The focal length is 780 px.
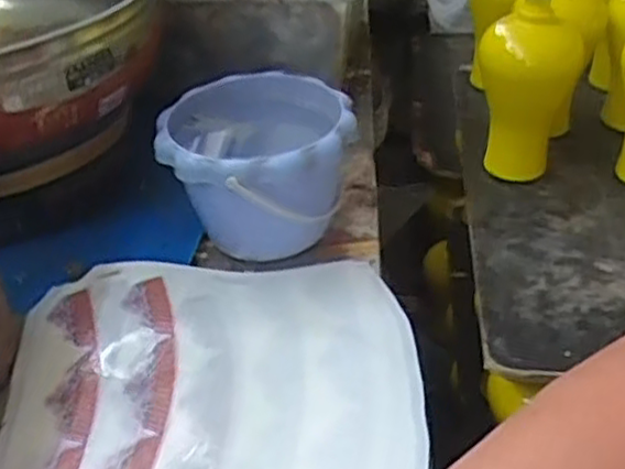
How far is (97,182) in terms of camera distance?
0.75 meters

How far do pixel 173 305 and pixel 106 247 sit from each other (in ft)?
0.40

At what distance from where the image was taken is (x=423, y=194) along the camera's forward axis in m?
1.08

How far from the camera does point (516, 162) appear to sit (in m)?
1.01

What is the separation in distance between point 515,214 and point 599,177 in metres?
0.15

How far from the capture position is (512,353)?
0.65 metres

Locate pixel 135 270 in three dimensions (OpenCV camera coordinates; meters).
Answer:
(-0.141, 0.029, 0.630)

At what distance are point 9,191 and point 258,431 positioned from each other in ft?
0.94

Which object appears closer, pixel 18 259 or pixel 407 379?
pixel 407 379

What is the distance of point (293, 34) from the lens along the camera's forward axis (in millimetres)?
815

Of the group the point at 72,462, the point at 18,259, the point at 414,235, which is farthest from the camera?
the point at 414,235

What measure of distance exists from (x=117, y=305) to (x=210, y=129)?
6.89 inches

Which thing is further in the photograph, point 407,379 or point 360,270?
point 360,270

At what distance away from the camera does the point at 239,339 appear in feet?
1.91

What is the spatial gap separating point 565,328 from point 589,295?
0.05 m

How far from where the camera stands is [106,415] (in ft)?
1.76

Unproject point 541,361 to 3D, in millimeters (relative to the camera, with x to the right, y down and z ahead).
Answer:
(193, 107, 648)

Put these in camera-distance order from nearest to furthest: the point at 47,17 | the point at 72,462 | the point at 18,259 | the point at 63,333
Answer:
the point at 72,462 < the point at 63,333 < the point at 18,259 < the point at 47,17

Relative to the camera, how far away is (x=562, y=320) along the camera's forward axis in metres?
0.69

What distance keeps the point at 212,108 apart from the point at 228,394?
0.867 ft

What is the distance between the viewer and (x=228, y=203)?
1.976 feet

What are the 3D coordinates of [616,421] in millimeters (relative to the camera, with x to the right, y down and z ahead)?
(127, 78, 319)

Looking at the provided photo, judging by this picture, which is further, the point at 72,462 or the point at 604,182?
the point at 604,182
